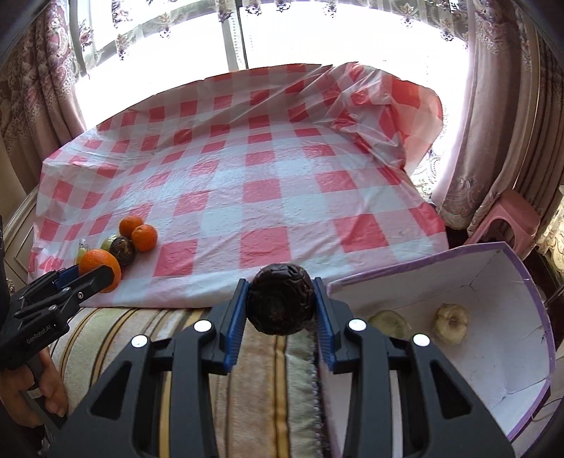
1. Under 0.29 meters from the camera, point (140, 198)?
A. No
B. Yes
A
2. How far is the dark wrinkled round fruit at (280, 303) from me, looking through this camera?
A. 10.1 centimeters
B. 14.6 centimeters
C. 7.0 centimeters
A
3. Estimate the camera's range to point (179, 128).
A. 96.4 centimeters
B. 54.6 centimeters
B
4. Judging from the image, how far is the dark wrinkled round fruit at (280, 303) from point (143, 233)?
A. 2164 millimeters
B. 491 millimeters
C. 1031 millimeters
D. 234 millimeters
D
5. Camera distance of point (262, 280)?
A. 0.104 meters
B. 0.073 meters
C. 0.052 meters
A
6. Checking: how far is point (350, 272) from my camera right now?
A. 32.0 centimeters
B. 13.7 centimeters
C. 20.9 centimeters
C
